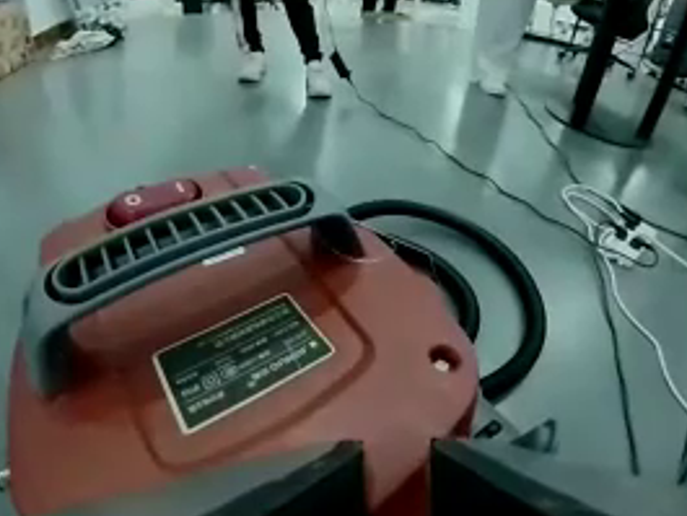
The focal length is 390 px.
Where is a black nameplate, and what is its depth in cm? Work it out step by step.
Pixel: (247, 361)
Endpoints: (166, 397), (312, 324)
Apparent size = √((312 − 166)² + (397 − 324)²) = 163 px
Real size ≈ 6.2 cm
Depth = focal length × real size ÷ apparent size = 390 × 6.2 ÷ 163 = 14.8 cm
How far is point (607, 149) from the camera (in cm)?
157.7
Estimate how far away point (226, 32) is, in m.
2.542
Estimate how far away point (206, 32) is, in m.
2.524
